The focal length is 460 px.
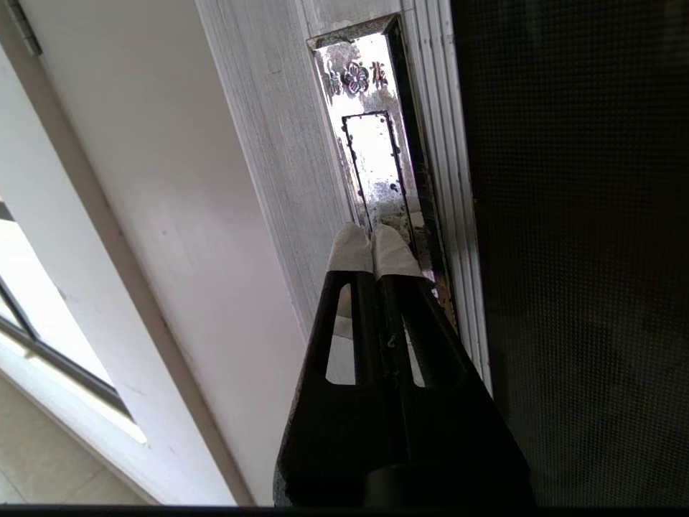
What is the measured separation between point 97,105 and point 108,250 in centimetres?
24.8

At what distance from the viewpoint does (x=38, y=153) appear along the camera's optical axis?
2.140ft

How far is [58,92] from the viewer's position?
57.6 cm

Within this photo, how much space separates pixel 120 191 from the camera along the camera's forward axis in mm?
617

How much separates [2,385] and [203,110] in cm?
292.8

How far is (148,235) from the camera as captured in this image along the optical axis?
2.096 feet

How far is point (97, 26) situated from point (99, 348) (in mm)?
769

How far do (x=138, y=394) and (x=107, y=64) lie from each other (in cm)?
77.4

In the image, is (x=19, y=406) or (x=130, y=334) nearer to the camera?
(x=130, y=334)

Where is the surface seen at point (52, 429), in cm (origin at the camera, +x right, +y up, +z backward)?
(-139.0, -81.5, -215.6)

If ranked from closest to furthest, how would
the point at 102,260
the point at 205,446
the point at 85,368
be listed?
the point at 102,260, the point at 205,446, the point at 85,368

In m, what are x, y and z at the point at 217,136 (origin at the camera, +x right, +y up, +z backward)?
(-0.118, 0.113, -0.429)

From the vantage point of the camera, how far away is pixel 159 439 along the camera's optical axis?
3.680 ft

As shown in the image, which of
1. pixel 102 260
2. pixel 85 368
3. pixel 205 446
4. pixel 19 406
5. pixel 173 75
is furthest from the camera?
pixel 19 406

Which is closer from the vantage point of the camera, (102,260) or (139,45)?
(139,45)

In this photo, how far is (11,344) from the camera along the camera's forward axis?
2000 millimetres

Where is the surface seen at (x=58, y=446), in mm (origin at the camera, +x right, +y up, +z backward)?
(-1297, -854, -2052)

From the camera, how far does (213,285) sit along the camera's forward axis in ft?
1.971

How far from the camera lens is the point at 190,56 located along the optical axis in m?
0.390

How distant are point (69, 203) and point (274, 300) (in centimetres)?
38.4

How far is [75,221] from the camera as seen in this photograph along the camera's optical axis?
0.701m

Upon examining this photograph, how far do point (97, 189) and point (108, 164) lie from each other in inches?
3.10

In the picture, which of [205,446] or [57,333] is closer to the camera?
[205,446]
